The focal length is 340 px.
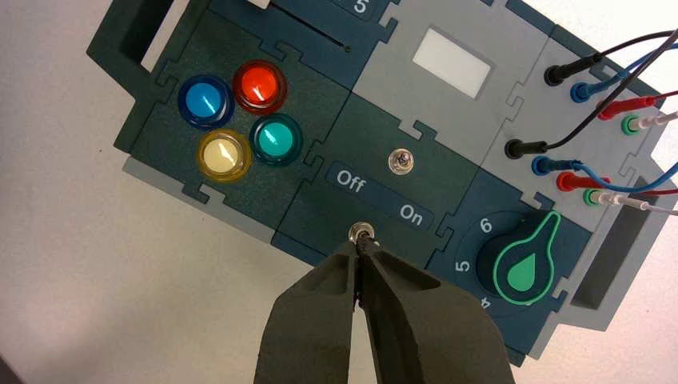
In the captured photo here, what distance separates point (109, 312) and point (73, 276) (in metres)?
0.031

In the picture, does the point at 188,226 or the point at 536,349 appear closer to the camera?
the point at 188,226

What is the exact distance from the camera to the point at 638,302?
26.4cm

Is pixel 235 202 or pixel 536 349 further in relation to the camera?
pixel 536 349

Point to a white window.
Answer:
(452, 63)

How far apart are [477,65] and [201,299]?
23.3cm

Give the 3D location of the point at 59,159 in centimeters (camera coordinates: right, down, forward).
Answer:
(-16.7, -2.0, 20.4)

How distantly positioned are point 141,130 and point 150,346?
0.134 m

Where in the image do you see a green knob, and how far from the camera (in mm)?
(525, 266), 210 mm

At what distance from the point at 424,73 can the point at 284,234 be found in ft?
0.445

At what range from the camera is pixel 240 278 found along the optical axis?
0.216 meters

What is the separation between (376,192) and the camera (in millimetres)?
217

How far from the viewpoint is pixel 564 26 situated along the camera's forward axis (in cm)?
23.0

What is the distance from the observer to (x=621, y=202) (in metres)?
0.213

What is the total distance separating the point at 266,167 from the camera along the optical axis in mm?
209

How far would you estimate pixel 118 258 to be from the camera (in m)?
0.208

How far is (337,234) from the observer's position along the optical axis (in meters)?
0.216

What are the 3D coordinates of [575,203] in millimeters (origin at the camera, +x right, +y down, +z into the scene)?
(165, 7, 233)
